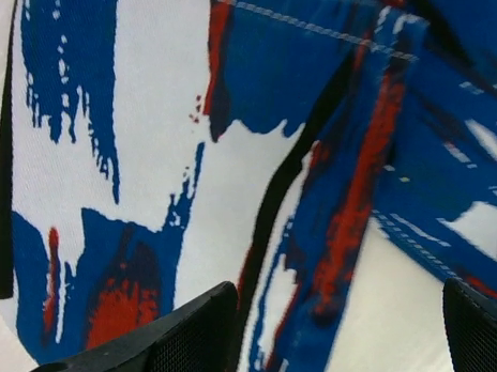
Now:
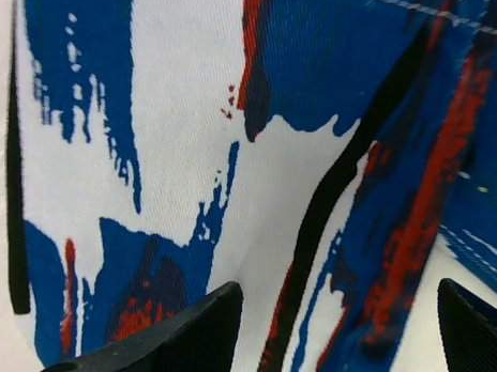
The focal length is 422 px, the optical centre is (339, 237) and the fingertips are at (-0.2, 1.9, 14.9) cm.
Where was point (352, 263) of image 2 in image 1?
[302, 243]
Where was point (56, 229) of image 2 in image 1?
[41, 219]
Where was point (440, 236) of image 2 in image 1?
[373, 219]
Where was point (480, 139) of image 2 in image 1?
[399, 139]
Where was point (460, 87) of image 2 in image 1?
[380, 97]
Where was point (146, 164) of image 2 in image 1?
[124, 161]
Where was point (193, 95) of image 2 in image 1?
[166, 104]
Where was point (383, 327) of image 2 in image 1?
[330, 298]
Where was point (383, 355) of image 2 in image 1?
[330, 322]
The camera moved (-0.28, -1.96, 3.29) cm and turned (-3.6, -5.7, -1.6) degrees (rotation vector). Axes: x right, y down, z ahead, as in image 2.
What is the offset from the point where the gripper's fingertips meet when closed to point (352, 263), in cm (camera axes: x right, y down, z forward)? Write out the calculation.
Match in image 1: (302, 243)
Lens distortion: small
Without the rotation = (302, 243) rotated by (3.6, 5.7, 1.6) degrees = (344, 216)
Disparity in y = 216 - 263 = -47 px
Pixels from centre = 216 - 237 = -21 px
Depth = (focal length * move down - pixels from centre * move ahead) / disparity = (422 * (-1.96) - (-21) * 3.29) / (-47) = (-827.12 - (-69.09)) / (-47) = -758.03 / (-47) = 16.1 cm
Right of the camera = (x - centre x) * depth / focal length = (352 - 339) * 16.1 / 422 = 0.5 cm
Down from the camera = (y - centre y) * depth / focal length = (263 - 237) * 16.1 / 422 = 1.0 cm
Offset = (right, down, depth) - fingertips = (0.5, 1.0, 16.1) - (-0.2, 1.9, 14.9) = (0.7, -0.9, 1.2) cm
Would the fingertips close on that exact spot? maybe
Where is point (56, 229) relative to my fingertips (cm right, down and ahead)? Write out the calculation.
Match in image 1: (41, 219)
Lens distortion: small
Without the rotation = (41, 219) rotated by (3.6, 5.7, 1.6) degrees = (100, 187)
Disparity in x = 100 - 56 = 44 px
Pixels from centre = 100 - 339 = -239 px
Depth = (focal length * move right - pixels from centre * move ahead) / disparity = (422 * (-0.28) - (-239) * 3.29) / 44 = (-118.16 - (-786.31)) / 44 = 668.15 / 44 = 15.2 cm
Right of the camera: about -10.4 cm
Down from the camera: about -0.3 cm
Offset = (right, down, depth) - fingertips = (-10.4, -0.3, 15.2) - (-0.2, 1.9, 14.9) = (-10.2, -2.2, 0.3) cm
Would the fingertips close on that exact spot? no
